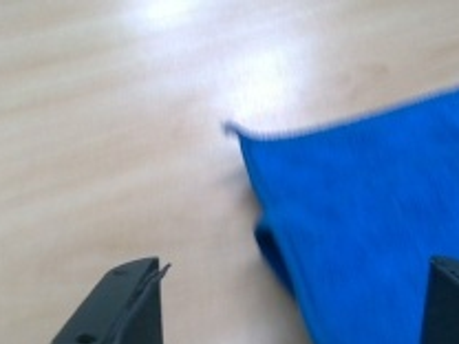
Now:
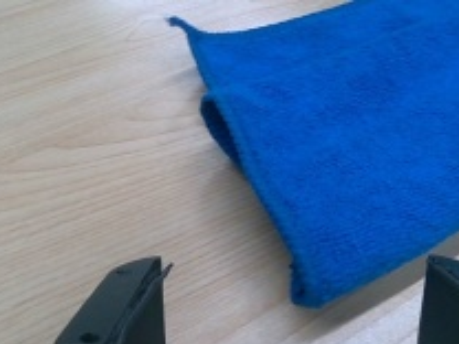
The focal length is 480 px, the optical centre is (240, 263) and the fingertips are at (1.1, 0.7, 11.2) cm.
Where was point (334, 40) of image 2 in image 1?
[384, 148]
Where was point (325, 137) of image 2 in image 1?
[378, 266]
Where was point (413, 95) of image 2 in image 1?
out of view
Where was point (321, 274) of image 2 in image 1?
out of view
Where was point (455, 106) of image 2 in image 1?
out of view
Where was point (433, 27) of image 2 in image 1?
out of view
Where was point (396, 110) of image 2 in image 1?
[449, 238]
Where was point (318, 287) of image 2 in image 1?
out of view
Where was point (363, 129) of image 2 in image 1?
[415, 258]
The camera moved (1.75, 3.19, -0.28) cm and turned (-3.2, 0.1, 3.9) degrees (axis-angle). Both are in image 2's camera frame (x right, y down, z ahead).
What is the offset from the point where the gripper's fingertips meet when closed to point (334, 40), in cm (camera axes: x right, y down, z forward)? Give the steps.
In image 1: (384, 148)
Lens distortion: small
Without the rotation = (384, 148) rotated by (3.2, -0.1, -3.9) degrees = (376, 110)
Shift in y = 110 - 40 = 70 px
Pixels from centre = 110 - 263 = -153 px
Depth = (focal length × move down - pixels from centre × move ahead) / shift = (480 × 3.19 - (-153) × (-0.28)) / 70 = (1531.2 - 42.84) / 70 = 1488.36 / 70 = 21.3 cm
Right of the camera = (x - centre x) × depth / focal length = (334 - 240) × 21.3 / 480 = 4.2 cm
Down from the camera = (y - centre y) × depth / focal length = (40 - 263) × 21.3 / 480 = -9.9 cm
Offset = (right, down, depth) - fingertips = (4.2, -9.9, 21.3) - (1.1, 0.7, 11.2) = (3.1, -10.6, 10.1) cm
Between the fingers? no
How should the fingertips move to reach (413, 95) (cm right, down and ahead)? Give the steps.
In image 1: out of view, so can't triangulate
Depth by eye ≈ 19.0 cm
Right of the camera = (x - centre x) × depth / focal length = (413 - 240) × 19.0 / 480 = 6.8 cm
Down from the camera = (y - centre y) × depth / focal length = (95 - 263) × 19.0 / 480 = -6.7 cm
Offset = (right, down, depth) - fingertips = (6.8, -6.7, 19.0) - (1.1, 0.7, 11.2) = (5.7, -7.4, 7.8) cm
Between the fingers? no
